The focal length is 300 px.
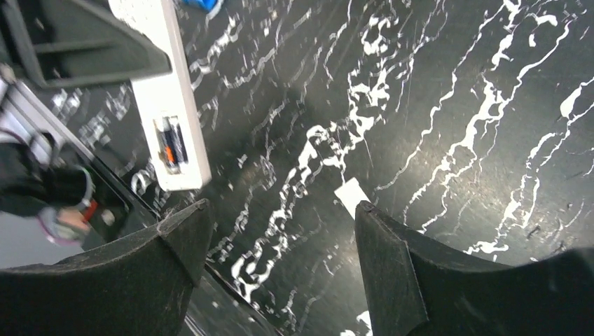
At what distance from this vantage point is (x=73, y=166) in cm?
44.7

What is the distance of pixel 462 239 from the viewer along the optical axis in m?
0.274

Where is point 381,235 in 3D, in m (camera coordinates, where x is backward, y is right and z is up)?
(-0.102, 0.028, -0.022)

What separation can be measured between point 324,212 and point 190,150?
0.161 m

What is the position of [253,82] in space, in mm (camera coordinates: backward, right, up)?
(-375, -54, 110)

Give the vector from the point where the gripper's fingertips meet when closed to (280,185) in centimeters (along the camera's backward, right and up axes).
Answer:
(-19.9, -1.2, 0.2)

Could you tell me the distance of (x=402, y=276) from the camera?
3.28 inches

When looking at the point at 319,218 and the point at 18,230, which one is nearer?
the point at 319,218

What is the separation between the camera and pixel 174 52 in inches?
7.94

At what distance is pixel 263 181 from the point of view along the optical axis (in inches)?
14.07

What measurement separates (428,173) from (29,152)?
481 millimetres

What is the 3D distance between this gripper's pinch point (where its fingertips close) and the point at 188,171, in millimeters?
106

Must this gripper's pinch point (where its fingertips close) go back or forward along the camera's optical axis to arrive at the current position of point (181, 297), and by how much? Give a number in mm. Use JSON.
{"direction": "back", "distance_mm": 41}

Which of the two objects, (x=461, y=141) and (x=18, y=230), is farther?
(x=18, y=230)

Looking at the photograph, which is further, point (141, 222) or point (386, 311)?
point (141, 222)

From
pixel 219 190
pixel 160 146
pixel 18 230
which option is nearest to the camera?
pixel 160 146

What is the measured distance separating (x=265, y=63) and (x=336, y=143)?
0.139m

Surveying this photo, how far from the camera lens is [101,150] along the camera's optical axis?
0.472m

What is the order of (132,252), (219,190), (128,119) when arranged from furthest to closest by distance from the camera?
(128,119), (219,190), (132,252)

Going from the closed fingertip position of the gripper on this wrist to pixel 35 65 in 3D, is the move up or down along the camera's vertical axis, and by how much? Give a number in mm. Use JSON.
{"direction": "up", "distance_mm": 83}

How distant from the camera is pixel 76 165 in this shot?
0.482 m

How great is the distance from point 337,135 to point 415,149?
0.081m

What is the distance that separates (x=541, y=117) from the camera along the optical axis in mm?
260

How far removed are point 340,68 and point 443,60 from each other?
0.341ft

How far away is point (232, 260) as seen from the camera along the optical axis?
0.362 metres

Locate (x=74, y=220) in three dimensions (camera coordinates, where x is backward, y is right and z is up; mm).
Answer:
(-469, -348, -77)

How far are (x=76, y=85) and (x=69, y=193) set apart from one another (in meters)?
0.305
